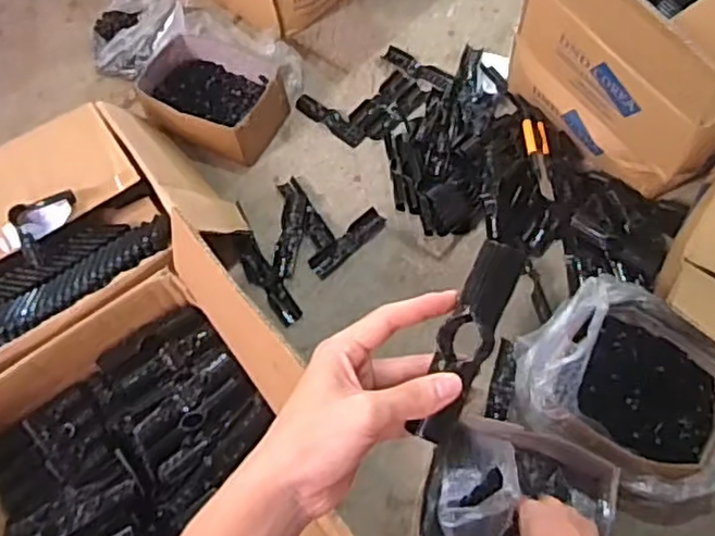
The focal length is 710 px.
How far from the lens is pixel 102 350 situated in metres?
0.912

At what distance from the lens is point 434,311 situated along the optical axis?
45.6cm

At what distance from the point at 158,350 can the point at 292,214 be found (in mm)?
276

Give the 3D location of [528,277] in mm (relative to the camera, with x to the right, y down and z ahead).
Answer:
(240, 10, 972)

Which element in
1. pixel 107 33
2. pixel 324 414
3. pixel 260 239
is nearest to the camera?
pixel 324 414

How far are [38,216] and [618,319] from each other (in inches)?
29.85

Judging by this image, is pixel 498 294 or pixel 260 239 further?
pixel 260 239

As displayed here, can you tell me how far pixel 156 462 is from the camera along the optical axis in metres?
0.807

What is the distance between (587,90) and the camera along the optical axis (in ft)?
3.056

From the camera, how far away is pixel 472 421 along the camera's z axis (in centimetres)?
86.2

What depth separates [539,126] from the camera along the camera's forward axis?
1051 mm

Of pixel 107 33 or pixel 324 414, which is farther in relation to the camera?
pixel 107 33

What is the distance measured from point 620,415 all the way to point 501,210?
31.5cm

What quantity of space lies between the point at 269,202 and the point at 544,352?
46.4cm

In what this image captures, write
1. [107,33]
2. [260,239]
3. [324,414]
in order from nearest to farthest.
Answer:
[324,414]
[260,239]
[107,33]

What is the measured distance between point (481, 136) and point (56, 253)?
2.029ft

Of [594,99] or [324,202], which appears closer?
[594,99]

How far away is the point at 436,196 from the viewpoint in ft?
3.260

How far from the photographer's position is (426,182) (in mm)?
1012

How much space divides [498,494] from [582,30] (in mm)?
561

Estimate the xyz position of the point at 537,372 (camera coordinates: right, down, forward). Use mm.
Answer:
(215, 120, 837)

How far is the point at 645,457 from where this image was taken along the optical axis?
83.5 cm

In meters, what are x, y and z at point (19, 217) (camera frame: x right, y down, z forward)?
(-0.435, -0.070, 0.944)
